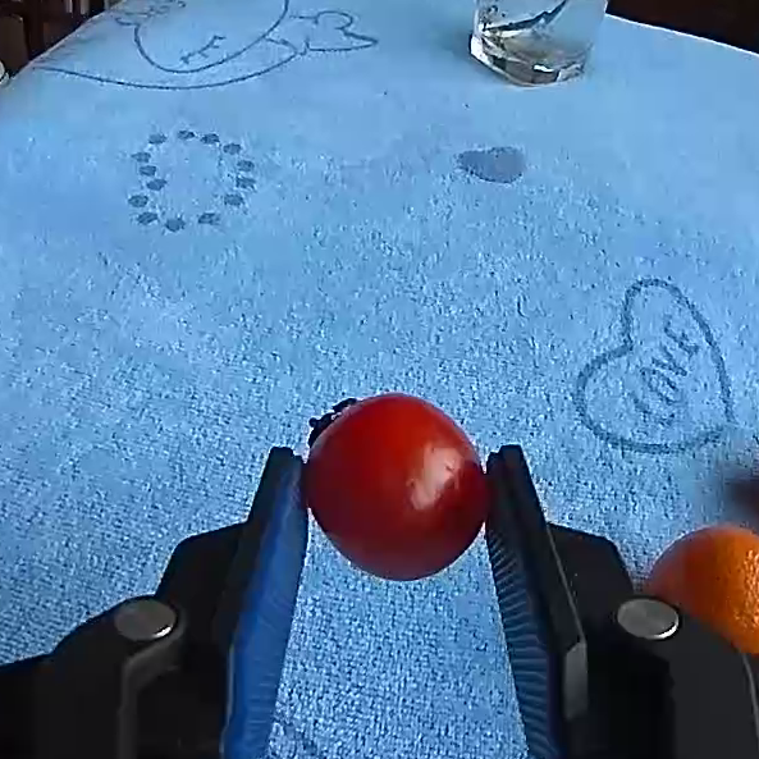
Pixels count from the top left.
the red tomato width estimate - 2.9 cm
the red tomato/the blue tablecloth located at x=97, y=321 closer to camera - the red tomato
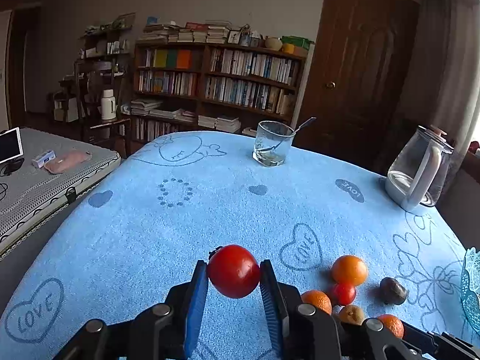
the red tomato/the blue tablecloth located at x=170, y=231 closer to camera - the red tomato
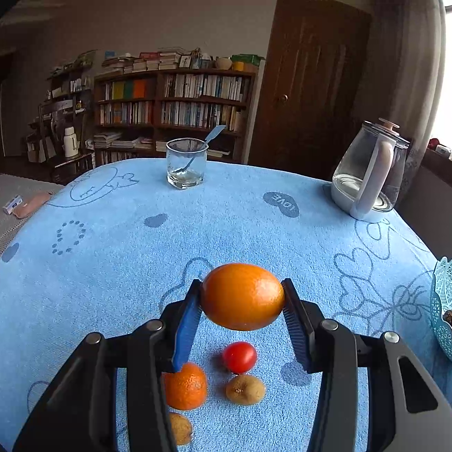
the tomato/the brownish fruit closer to camera - the brownish fruit
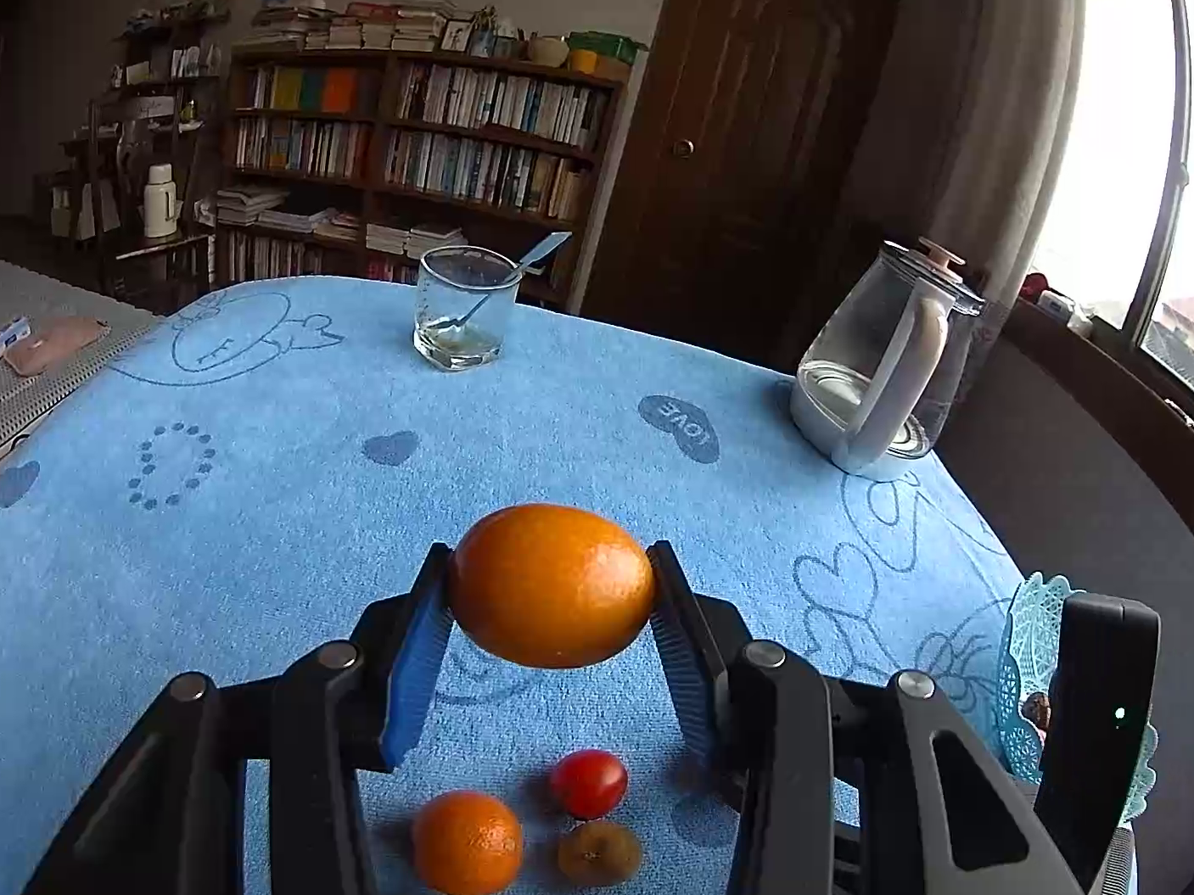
the red tomato/the large glossy orange closer to camera - the large glossy orange
